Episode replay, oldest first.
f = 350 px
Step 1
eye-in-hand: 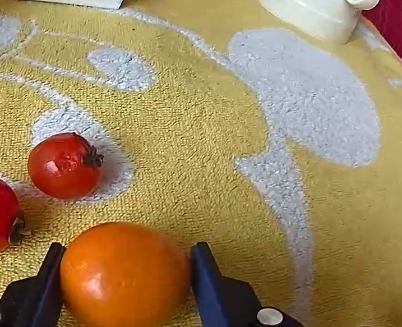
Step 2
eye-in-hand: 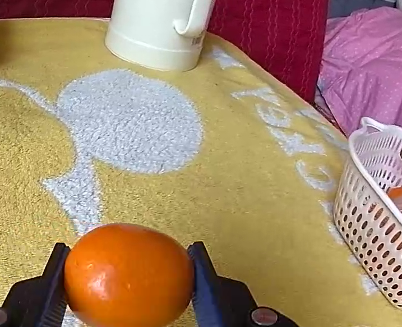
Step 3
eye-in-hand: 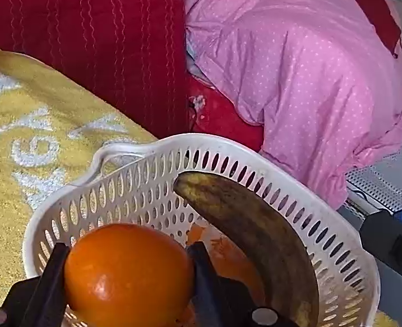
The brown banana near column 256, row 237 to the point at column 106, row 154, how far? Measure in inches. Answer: 3.8 inches
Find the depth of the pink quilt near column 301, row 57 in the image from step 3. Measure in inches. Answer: 38.4 inches
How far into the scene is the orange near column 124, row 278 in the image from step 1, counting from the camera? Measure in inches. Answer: 3.6 inches
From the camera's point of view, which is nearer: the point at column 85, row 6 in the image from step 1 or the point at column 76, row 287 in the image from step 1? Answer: the point at column 76, row 287 in the image from step 1
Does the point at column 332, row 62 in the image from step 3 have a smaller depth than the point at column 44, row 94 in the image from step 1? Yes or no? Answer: no
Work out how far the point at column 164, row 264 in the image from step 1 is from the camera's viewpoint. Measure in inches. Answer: 3.9 inches
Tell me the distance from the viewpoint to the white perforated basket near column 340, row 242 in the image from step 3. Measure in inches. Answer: 8.1 inches
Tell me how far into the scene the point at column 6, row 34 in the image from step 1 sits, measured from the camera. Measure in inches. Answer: 7.4 inches
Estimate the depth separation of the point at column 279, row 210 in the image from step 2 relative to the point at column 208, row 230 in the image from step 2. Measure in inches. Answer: 1.6 inches
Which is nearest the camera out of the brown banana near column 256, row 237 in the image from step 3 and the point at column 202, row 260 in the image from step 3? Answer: the point at column 202, row 260 in the image from step 3
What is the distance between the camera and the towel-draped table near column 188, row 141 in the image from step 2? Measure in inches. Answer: 11.9 inches
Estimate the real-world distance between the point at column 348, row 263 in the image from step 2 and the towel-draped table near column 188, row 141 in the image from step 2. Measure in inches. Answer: 6.7 inches
